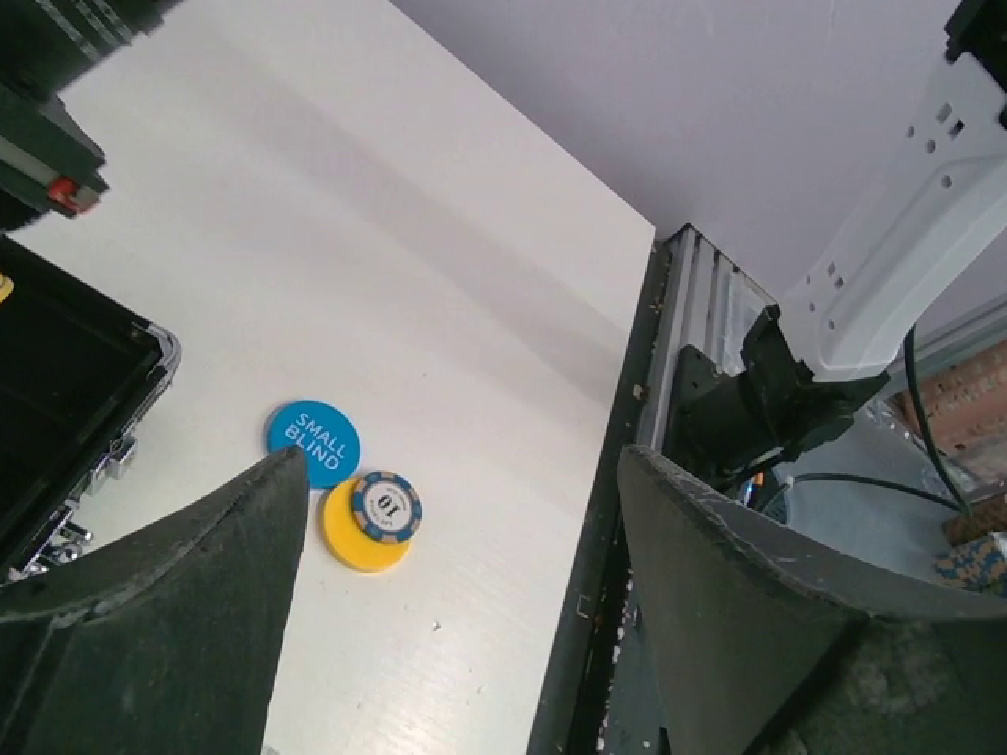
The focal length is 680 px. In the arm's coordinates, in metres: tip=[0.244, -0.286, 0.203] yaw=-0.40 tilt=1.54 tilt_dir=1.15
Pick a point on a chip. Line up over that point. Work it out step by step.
Chip: pixel (386, 502)
Spot straight below the gripper: (223, 667)
Gap right in the picture ≈ 0.063 m
Gap up in the picture ≈ 0.090 m
Picture right, in the arm's axes = (cos(yaw), sin(yaw)) = (cos(-0.40), sin(-0.40)) = (0.921, -0.389)
Picture up, in the arm's axes = (-sin(yaw), cos(yaw)) = (0.389, 0.921)
Move = gap right × picture right + gap up × picture up = 0.063 × (0.921, -0.389) + 0.090 × (0.389, 0.921) = (0.093, 0.058) m
Goal = tip + move = (0.244, -0.286) + (0.093, 0.058) = (0.337, -0.228) m
Length of the move = √(0.093² + 0.058²) = 0.110 m
Already lined up (within 0.02 m)? 0.110 ≥ 0.02, so no
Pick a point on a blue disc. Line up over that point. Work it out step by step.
Blue disc: pixel (307, 425)
Spot straight below the gripper: (223, 667)
Gap right in the picture ≈ 0.015 m
Gap up in the picture ≈ 0.123 m
Picture right, in the arm's axes = (cos(yaw), sin(yaw)) = (cos(-0.40), sin(-0.40)) = (0.921, -0.389)
Picture up, in the arm's axes = (-sin(yaw), cos(yaw)) = (0.389, 0.921)
Move = gap right × picture right + gap up × picture up = 0.015 × (0.921, -0.389) + 0.123 × (0.389, 0.921) = (0.062, 0.107) m
Goal = tip + move = (0.244, -0.286) + (0.062, 0.107) = (0.306, -0.179) m
Length of the move = √(0.062² + 0.107²) = 0.124 m
Already lined up (within 0.02 m)? 0.124 ≥ 0.02, so no
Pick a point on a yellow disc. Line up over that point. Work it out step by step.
Yellow disc: pixel (357, 551)
Spot straight below the gripper: (223, 667)
Gap right in the picture ≈ 0.052 m
Gap up in the picture ≈ 0.062 m
Picture right, in the arm's axes = (cos(yaw), sin(yaw)) = (cos(-0.40), sin(-0.40)) = (0.921, -0.389)
Picture up, in the arm's axes = (-sin(yaw), cos(yaw)) = (0.389, 0.921)
Move = gap right × picture right + gap up × picture up = 0.052 × (0.921, -0.389) + 0.062 × (0.389, 0.921) = (0.072, 0.037) m
Goal = tip + move = (0.244, -0.286) + (0.072, 0.037) = (0.316, -0.249) m
Length of the move = √(0.072² + 0.037²) = 0.081 m
Already lined up (within 0.02 m)? 0.081 ≥ 0.02, so no
